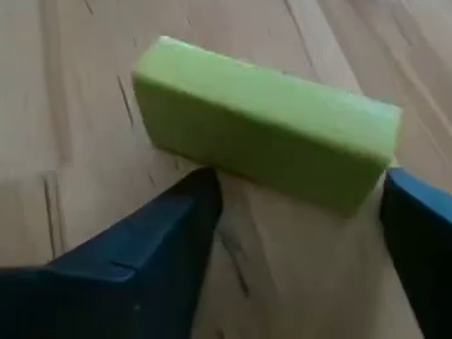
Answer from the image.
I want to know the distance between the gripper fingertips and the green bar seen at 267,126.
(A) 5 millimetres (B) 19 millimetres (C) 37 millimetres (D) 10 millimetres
C
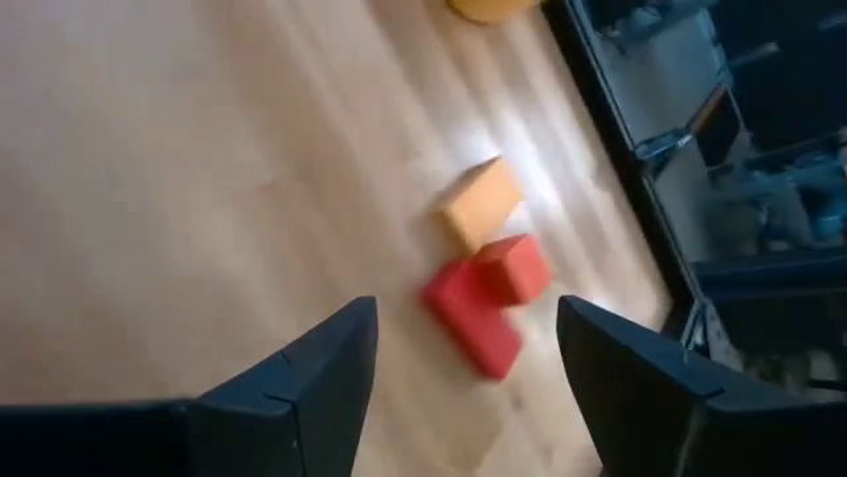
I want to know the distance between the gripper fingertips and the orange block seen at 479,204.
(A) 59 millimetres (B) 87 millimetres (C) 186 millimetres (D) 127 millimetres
D
